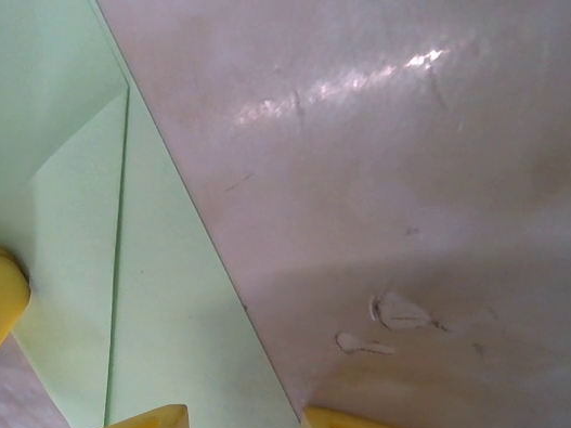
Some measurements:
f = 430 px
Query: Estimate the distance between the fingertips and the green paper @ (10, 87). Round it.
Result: Close to 9 centimeters.
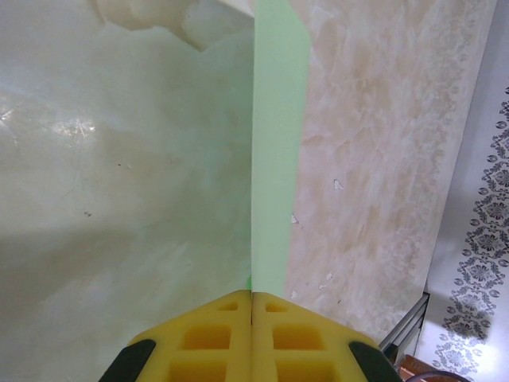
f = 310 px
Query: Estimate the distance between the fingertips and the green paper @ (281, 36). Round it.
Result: Close to 12 centimeters.
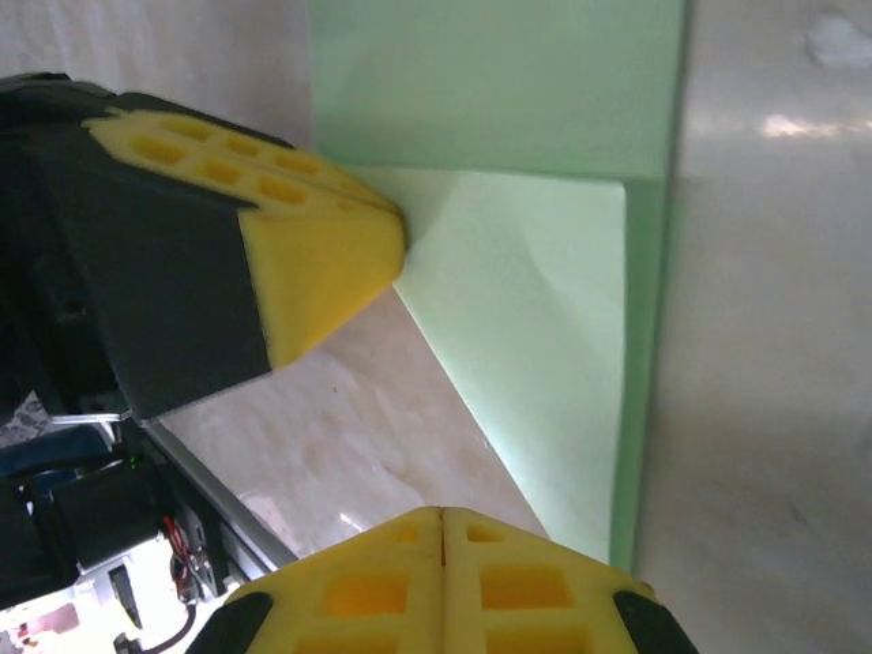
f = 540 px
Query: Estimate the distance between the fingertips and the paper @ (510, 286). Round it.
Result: Close to 5 centimeters.
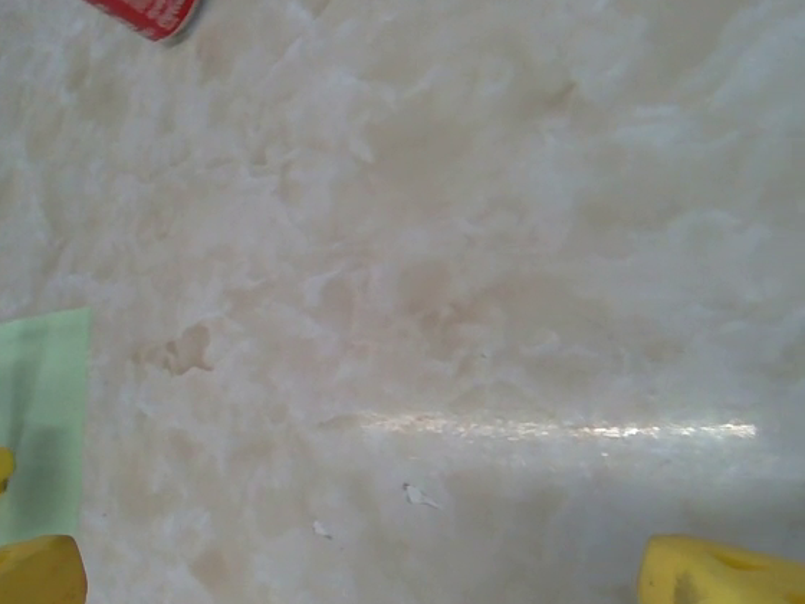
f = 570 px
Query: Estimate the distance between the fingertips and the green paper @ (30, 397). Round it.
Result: Close to 42 centimeters.
